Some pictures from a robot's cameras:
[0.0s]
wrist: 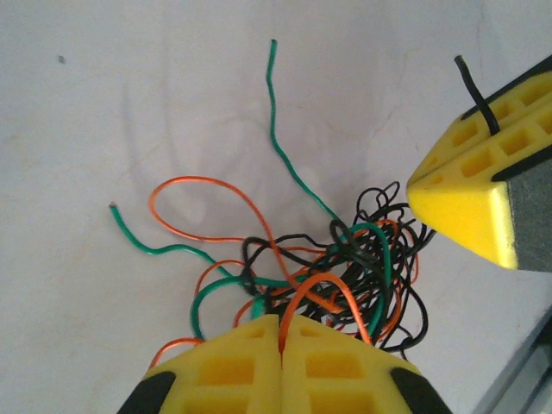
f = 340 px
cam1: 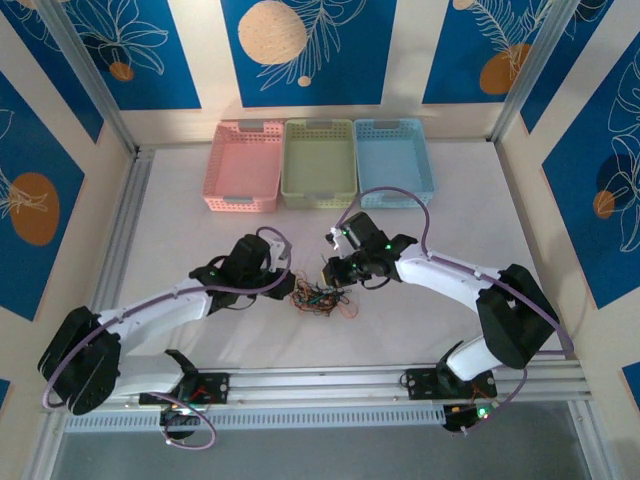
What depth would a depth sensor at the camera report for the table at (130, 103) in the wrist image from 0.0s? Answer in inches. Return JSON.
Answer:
{"estimate_in": 6.6}
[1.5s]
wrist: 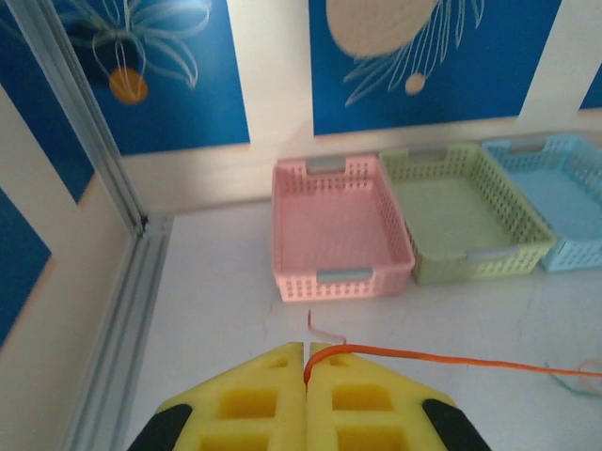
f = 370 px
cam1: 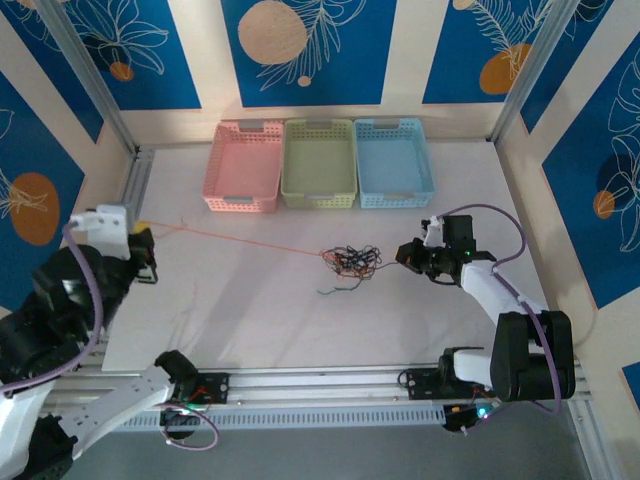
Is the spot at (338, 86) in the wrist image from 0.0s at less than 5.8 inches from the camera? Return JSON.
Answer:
{"estimate": false}
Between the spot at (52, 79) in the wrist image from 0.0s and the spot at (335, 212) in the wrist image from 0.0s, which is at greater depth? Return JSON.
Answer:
{"estimate": "spot at (335, 212) in the wrist image from 0.0s"}
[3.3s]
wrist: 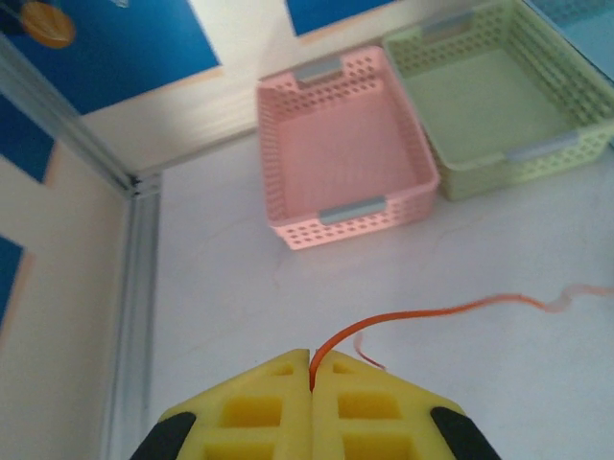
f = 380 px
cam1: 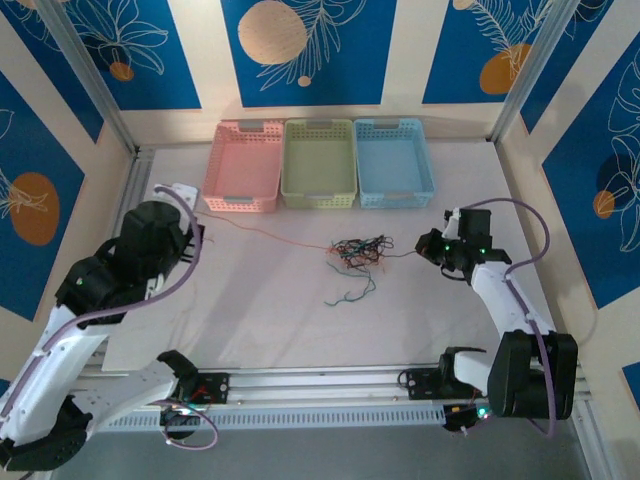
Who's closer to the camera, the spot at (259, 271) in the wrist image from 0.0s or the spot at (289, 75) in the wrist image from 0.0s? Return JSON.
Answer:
{"estimate": "spot at (259, 271) in the wrist image from 0.0s"}
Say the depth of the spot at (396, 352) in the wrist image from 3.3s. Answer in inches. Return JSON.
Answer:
{"estimate_in": 16.5}
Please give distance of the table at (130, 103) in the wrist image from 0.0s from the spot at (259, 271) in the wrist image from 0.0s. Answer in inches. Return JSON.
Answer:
{"estimate_in": 4.3}
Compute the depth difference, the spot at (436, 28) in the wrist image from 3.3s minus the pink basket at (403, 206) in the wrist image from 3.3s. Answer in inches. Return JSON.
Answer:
{"estimate_in": 4.9}
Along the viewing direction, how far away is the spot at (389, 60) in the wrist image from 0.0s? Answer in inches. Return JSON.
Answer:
{"estimate_in": 10.3}
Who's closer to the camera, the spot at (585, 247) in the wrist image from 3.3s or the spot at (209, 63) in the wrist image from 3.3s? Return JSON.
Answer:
{"estimate": "spot at (585, 247) in the wrist image from 3.3s"}
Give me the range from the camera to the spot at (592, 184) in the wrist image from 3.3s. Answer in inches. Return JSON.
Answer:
{"estimate_in": 18.2}
